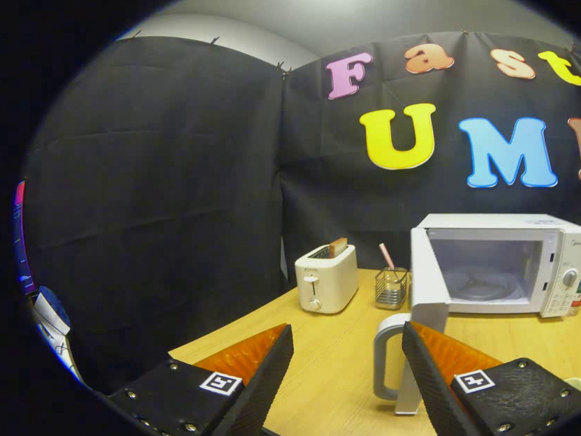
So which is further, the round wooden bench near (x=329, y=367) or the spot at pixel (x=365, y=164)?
the spot at pixel (x=365, y=164)
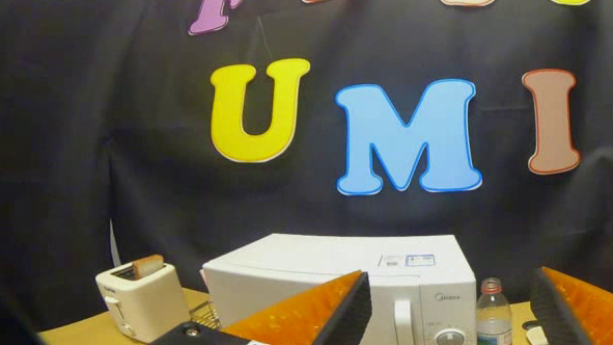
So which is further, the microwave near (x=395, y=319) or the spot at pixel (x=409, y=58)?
the spot at pixel (x=409, y=58)
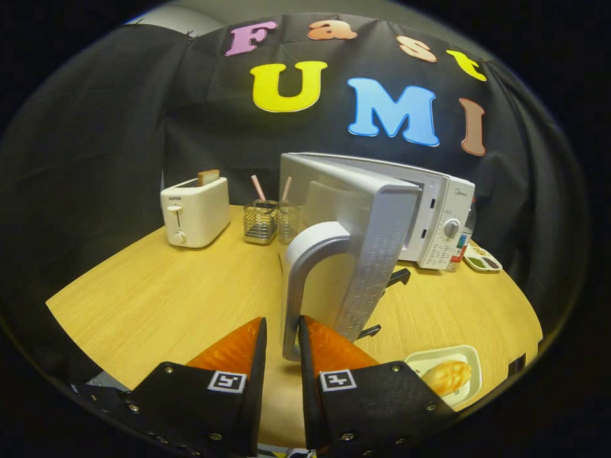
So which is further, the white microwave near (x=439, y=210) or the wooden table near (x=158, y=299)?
the white microwave
